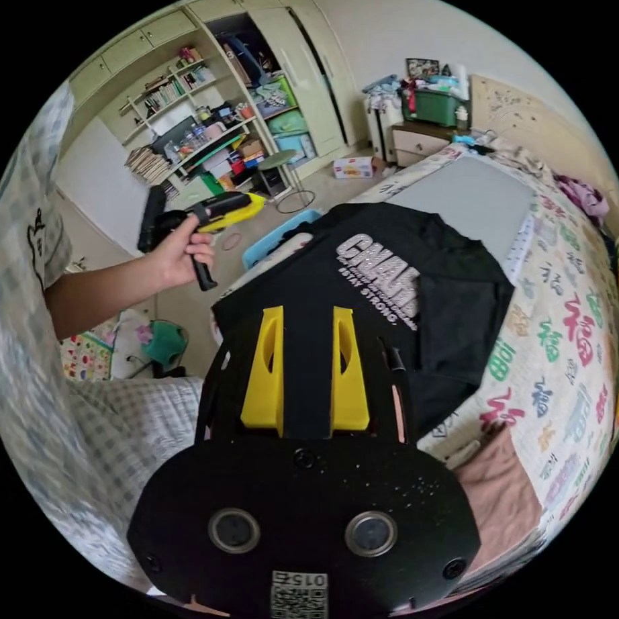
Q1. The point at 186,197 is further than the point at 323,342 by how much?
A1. 94.4 centimetres

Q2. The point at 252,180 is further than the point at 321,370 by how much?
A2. 154.5 centimetres

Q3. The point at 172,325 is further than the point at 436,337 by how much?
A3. 91.8 centimetres

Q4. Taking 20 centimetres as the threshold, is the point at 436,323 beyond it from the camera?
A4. yep

